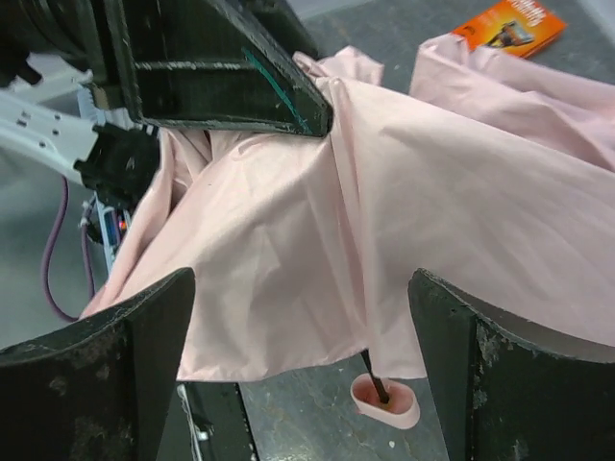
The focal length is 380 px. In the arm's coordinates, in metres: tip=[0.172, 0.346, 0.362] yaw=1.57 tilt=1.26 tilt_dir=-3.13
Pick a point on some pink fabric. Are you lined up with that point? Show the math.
Pink fabric: at (304, 235)
Where the gripper would land if it went straight down: (303, 286)
Error right in the picture ≈ 0.001 m
Error up in the picture ≈ 0.017 m
Picture right, in the arm's axes = (cos(yaw), sin(yaw)) = (cos(1.57), sin(1.57)) = (0.001, 1.000)
Picture up, in the arm's axes = (-sin(yaw), cos(yaw)) = (-1.000, 0.001)
Move = error right × picture right + error up × picture up = 0.001 × (0.001, 1.000) + 0.017 × (-1.000, 0.001) = (-0.017, 0.001) m
Goal = tip + move = (0.172, 0.346) + (-0.017, 0.001) = (0.155, 0.347) m
Distance to move = √((-0.017)² + 0.001²) = 0.017 m
Lined up (within 0.02 m)? 0.017 < 0.02, so yes
